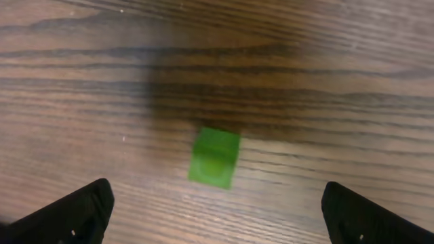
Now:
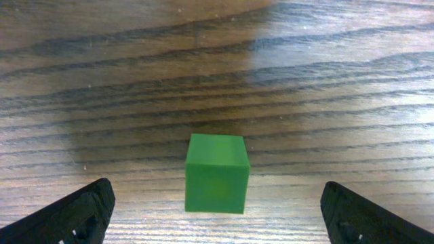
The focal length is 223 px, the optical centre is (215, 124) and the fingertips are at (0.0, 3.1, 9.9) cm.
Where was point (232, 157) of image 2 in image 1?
[226, 152]
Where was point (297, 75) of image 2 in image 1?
[287, 97]
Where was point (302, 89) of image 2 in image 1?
[290, 107]
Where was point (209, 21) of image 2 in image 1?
[227, 49]
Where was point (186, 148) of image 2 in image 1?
[196, 136]
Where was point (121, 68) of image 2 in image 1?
[162, 72]
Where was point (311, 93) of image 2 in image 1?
[297, 111]
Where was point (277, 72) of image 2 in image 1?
[272, 92]
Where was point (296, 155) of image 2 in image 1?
[283, 158]
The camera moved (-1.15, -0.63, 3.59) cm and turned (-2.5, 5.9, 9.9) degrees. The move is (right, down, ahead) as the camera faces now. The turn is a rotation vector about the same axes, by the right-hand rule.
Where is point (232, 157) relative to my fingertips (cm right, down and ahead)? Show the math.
In image 1: (226, 152)
Lens distortion: small
With the camera's turn undone = (226, 152) rotated by (2.5, -5.9, -9.9) degrees = (207, 142)
Disparity in x = 207 − 232 = -25 px
Pixels from centre = 207 − 215 = -8 px
Depth = (focal length × move right − pixels from centre × move ahead) ÷ disparity = (223 × (-1.15) − (-8) × 3.59) ÷ (-25) = (-256.45 − (-28.72)) ÷ (-25) = -227.73 ÷ (-25) = 9.1 cm
Right of the camera = (x − centre x) × depth ÷ focal length = (232 − 215) × 9.1 ÷ 223 = 0.7 cm
Down from the camera = (y − centre y) × depth ÷ focal length = (157 − 124) × 9.1 ÷ 223 = 1.3 cm
Offset = (right, down, depth) − fingertips = (0.7, 1.3, 9.1) − (0.0, 3.1, 9.9) = (0.7, -1.8, -0.8) cm
Would the fingertips close on that exact spot? no
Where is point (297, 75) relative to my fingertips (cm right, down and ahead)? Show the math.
In image 1: (287, 97)
Lens distortion: small
With the camera's turn undone = (287, 97) rotated by (2.5, -5.9, -9.9) degrees = (257, 78)
Disparity in x = 257 − 297 = -40 px
Pixels from centre = 257 − 215 = 42 px
Depth = (focal length × move right − pixels from centre × move ahead) ÷ disparity = (223 × (-1.15) − 42 × 3.59) ÷ (-40) = (-256.45 − 150.78) ÷ (-40) = -407.23 ÷ (-40) = 10.2 cm
Right of the camera = (x − centre x) × depth ÷ focal length = (297 − 215) × 10.2 ÷ 223 = 3.8 cm
Down from the camera = (y − centre y) × depth ÷ focal length = (75 − 124) × 10.2 ÷ 223 = -2.2 cm
Offset = (right, down, depth) − fingertips = (3.8, -2.2, 10.2) − (0.0, 3.1, 9.9) = (3.8, -5.3, 0.3) cm
Would the fingertips close on that exact spot? no
